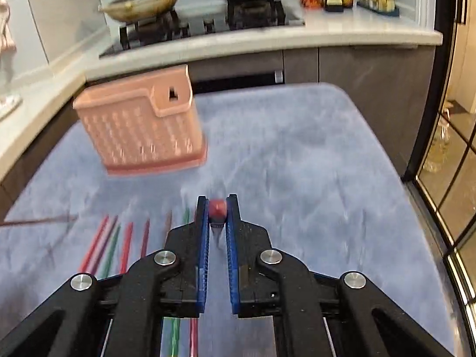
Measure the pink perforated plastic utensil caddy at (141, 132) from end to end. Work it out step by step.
Actual size: about 16.1 cm
Endpoints: (128, 77), (151, 172)
Size in pixels = sqrt((151 - 128)^2 + (172 - 77)^2) = 98 px
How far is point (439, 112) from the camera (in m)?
0.902
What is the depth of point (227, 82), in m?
0.873
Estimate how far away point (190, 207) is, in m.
0.366
